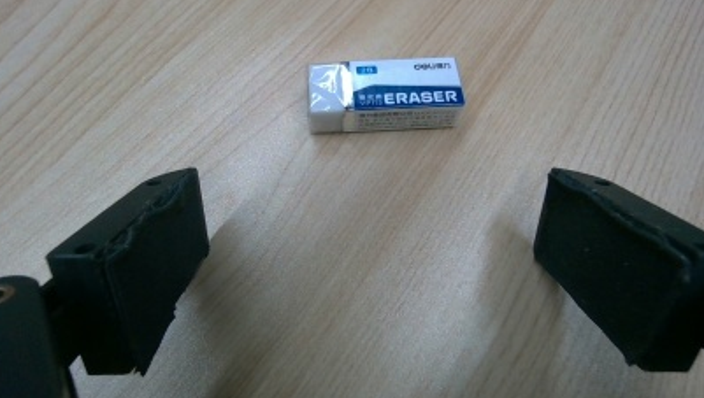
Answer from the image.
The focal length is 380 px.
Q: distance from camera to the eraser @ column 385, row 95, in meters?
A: 0.104m
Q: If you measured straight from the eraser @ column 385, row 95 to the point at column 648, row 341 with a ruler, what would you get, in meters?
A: 0.077m
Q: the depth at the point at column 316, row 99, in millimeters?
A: 104mm
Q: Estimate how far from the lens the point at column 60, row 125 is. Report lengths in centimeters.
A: 11.1cm
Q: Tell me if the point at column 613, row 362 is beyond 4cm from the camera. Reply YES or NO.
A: YES
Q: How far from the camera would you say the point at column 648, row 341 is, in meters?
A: 0.063m
